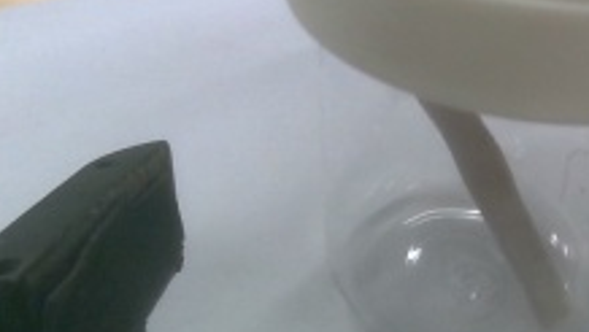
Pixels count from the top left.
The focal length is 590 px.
closest to cam between pixel x=201, y=233 and pixel x=306, y=112?
A. pixel x=306, y=112
B. pixel x=201, y=233

B

Which one is deeper in the image, pixel x=544, y=166 or pixel x=366, y=82?
A. pixel x=544, y=166
B. pixel x=366, y=82

B

How far does pixel x=120, y=95 lie from the point of view of this shot?
A. 49.8 centimeters
B. 22.8 centimeters

B

Pixel x=347, y=317 or pixel x=209, y=176: which one is nearer the camera?
A. pixel x=209, y=176
B. pixel x=347, y=317

B

distance pixel x=209, y=176 and pixel x=306, y=112
A. 2.5 centimeters
B. 4.5 centimeters

B

Using depth, how far is pixel x=347, y=317 from pixel x=366, y=82?
A. 3.7 centimeters
B. 17.8 centimeters
C. 10.5 centimeters
D. 6.2 centimeters

C

